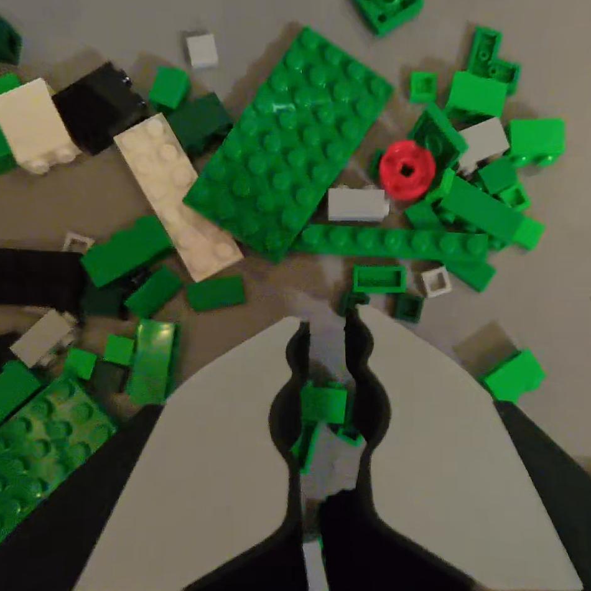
Taking depth into account, what's the distance between the small green brick seen at (322, 402) and the large green plate seen at (288, 142)? Around 7.6 cm.
Please give distance of the surface at (328, 226) from the surface at (260, 417). Around 7.6 cm.
What's the depth of the surface at (328, 226) in this frame? Around 15.1 cm.
Which has the lower depth value, the large green plate seen at (288, 142) or the surface at (260, 417)? The surface at (260, 417).
